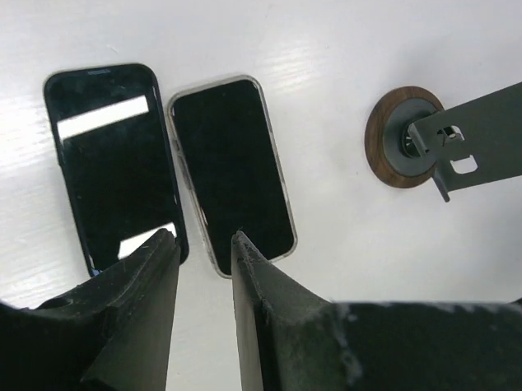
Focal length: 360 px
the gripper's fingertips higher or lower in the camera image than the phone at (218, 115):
lower
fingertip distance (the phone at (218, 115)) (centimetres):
13.9
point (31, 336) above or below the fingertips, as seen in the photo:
below
